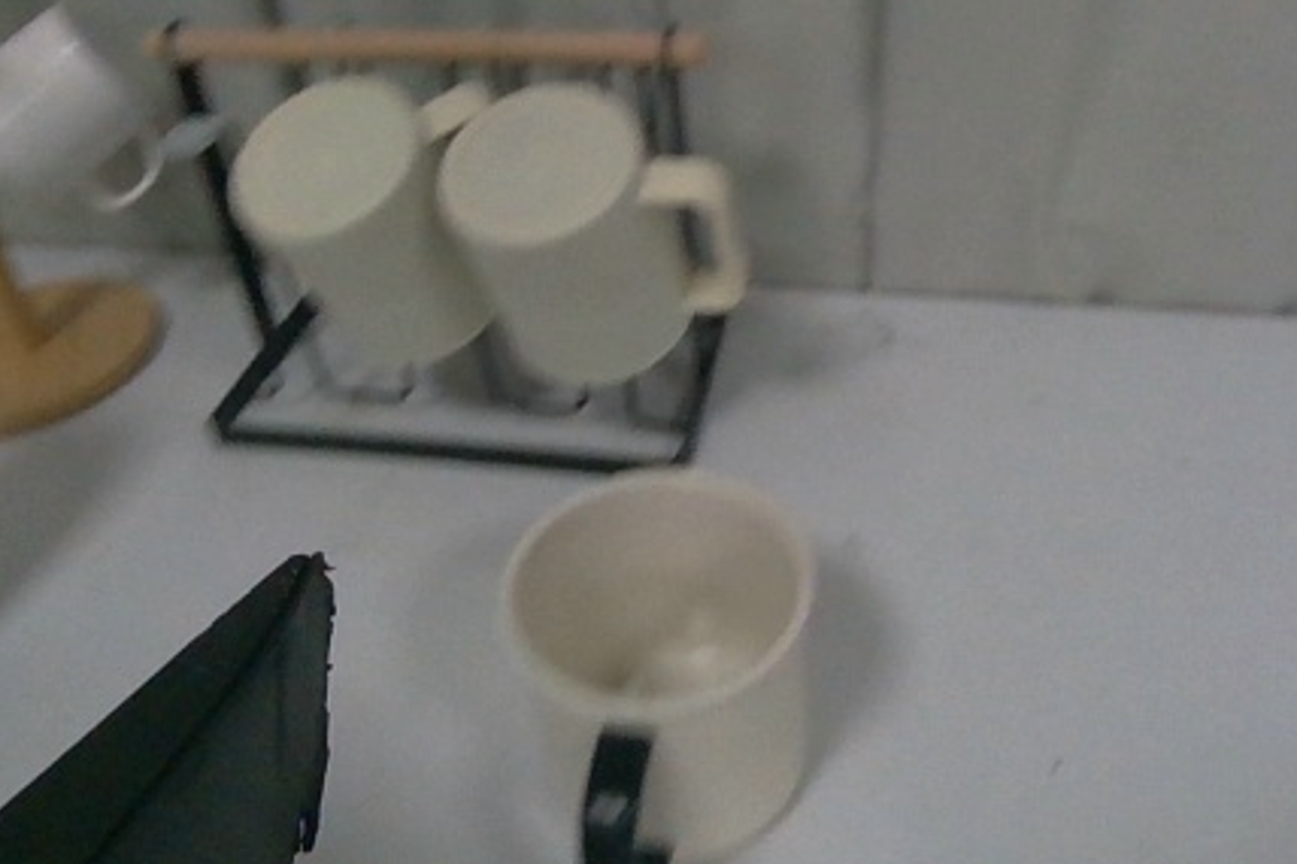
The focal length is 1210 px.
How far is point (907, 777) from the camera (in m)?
0.40
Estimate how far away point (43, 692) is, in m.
0.45
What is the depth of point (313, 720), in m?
0.10
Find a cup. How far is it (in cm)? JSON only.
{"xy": [659, 595], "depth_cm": 42.7}
